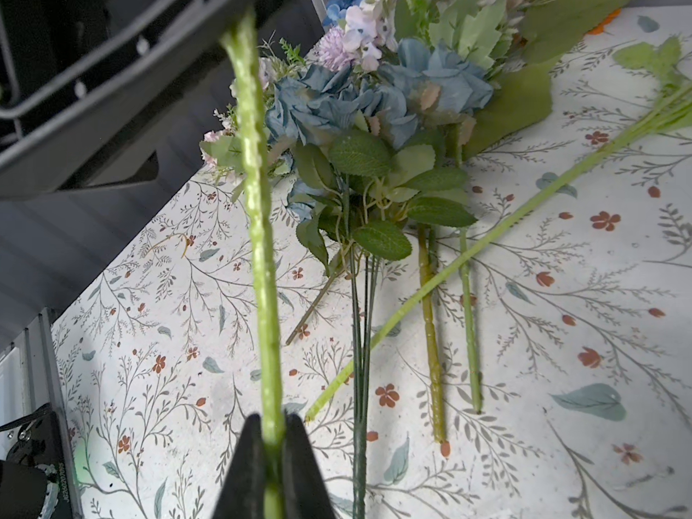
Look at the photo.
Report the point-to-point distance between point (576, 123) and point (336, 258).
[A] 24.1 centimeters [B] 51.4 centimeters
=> A
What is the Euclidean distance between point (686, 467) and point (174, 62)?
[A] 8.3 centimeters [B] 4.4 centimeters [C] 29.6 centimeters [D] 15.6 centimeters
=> C
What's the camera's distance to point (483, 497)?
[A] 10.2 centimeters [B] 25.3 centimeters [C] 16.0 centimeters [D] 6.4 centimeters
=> B
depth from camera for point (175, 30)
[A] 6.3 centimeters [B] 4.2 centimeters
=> A
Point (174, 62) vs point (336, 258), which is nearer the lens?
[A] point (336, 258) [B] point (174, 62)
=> B
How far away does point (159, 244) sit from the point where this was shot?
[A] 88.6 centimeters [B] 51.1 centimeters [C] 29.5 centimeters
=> B
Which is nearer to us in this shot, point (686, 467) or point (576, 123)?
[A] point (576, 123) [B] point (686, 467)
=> B
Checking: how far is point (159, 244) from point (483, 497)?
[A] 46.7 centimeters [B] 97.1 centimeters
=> A
